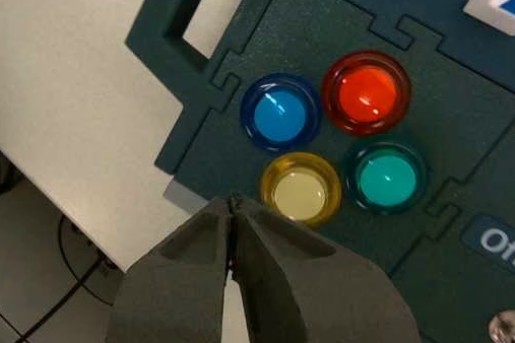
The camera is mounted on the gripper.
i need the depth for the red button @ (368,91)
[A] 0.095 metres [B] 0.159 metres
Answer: [B] 0.159 metres
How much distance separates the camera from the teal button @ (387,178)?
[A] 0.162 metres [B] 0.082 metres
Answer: [A] 0.162 metres
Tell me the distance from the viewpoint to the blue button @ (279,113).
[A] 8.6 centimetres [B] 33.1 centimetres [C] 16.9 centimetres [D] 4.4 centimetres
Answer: [C] 16.9 centimetres
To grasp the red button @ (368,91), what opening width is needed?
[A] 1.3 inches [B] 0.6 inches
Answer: [A] 1.3 inches
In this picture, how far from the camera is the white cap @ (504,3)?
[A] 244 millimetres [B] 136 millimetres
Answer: [B] 136 millimetres
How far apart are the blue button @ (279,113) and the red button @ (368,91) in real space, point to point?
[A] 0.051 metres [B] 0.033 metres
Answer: [B] 0.033 metres
